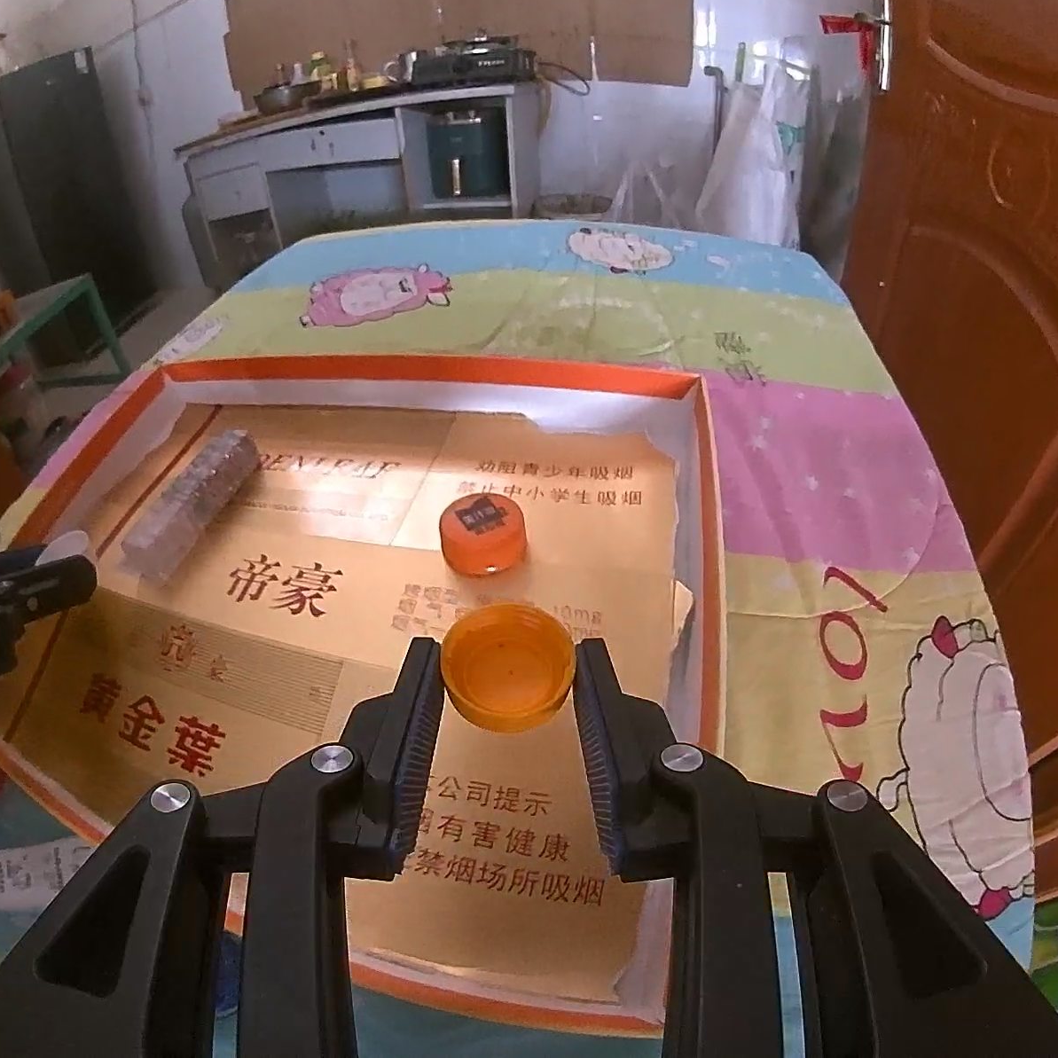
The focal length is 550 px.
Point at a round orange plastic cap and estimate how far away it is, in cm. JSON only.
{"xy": [510, 659], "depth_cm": 11.5}
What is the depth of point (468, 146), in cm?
135.5
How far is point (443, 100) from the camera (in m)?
1.233
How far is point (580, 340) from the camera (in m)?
0.302
